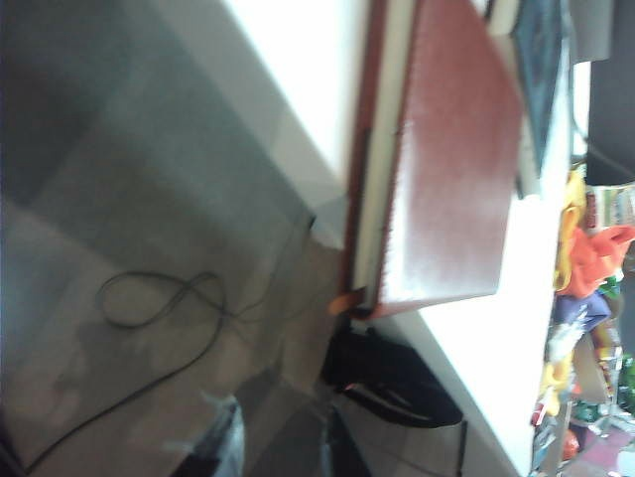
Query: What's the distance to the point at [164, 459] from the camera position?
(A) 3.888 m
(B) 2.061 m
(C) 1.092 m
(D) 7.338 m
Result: C
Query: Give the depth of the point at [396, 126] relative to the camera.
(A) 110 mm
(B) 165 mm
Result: B
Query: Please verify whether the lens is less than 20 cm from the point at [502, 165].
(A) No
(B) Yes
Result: A
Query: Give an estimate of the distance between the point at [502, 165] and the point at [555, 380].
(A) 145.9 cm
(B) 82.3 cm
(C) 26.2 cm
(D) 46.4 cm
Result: B
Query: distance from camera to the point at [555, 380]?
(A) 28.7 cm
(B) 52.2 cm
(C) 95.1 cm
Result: C
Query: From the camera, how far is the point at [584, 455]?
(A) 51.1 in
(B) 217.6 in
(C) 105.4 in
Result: A
